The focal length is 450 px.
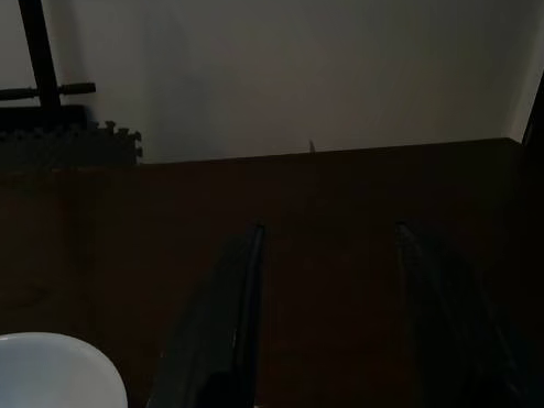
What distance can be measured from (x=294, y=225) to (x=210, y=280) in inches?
14.45

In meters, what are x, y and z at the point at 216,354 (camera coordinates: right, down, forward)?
(-0.008, 0.022, 0.069)

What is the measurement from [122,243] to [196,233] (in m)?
0.07

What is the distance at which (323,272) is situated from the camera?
0.38 metres

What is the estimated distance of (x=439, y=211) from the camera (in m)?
0.48

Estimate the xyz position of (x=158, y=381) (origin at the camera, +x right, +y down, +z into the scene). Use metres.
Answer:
(-0.017, 0.027, 0.071)

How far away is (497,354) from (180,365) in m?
0.05

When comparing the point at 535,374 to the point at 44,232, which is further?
the point at 44,232

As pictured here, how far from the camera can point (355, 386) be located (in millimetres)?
282

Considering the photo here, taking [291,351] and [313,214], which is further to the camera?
[313,214]

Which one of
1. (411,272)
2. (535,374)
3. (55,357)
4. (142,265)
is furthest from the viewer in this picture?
(142,265)

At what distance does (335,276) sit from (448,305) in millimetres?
306

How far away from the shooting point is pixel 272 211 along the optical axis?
18.64 inches

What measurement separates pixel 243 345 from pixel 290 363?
0.24m

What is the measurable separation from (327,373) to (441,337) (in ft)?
0.75

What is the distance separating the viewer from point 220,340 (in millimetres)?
70

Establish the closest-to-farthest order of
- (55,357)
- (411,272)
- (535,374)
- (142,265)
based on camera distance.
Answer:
(535,374)
(411,272)
(55,357)
(142,265)

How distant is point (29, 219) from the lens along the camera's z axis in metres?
0.45

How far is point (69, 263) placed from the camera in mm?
391

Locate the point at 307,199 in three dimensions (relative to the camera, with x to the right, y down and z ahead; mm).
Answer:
(40, -6, 500)

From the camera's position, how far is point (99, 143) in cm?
120.0

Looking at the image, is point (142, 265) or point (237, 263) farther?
point (142, 265)

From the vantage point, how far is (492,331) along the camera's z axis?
0.07 m
